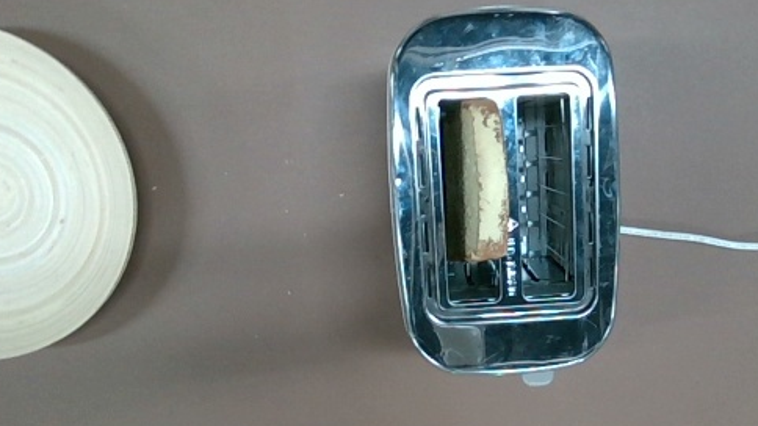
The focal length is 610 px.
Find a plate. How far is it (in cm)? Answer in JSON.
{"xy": [43, 187], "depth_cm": 55.2}
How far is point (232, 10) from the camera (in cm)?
55.3
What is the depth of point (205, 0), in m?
0.55
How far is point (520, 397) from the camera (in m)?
0.62
